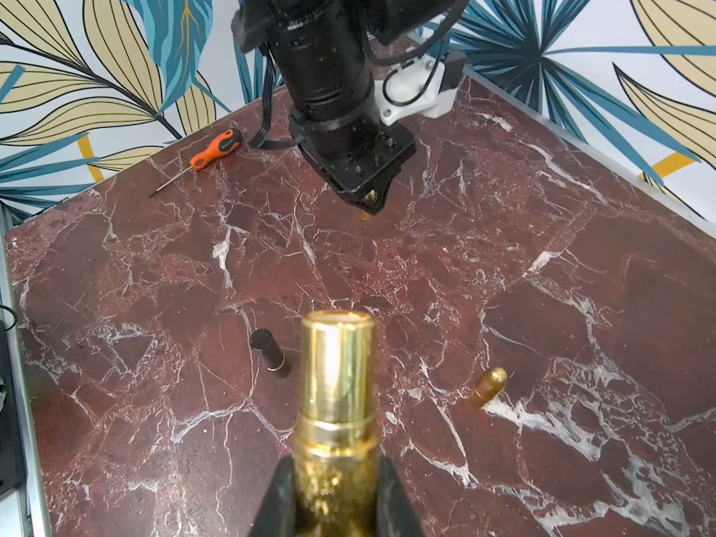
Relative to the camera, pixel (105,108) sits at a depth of 20.8 inches.
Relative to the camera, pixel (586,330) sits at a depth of 15.2 inches.
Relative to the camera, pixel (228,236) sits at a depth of 18.2 inches.
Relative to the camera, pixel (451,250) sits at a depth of 17.2 inches.
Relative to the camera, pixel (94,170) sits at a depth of 22.6 inches.
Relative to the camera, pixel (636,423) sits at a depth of 13.5 inches.
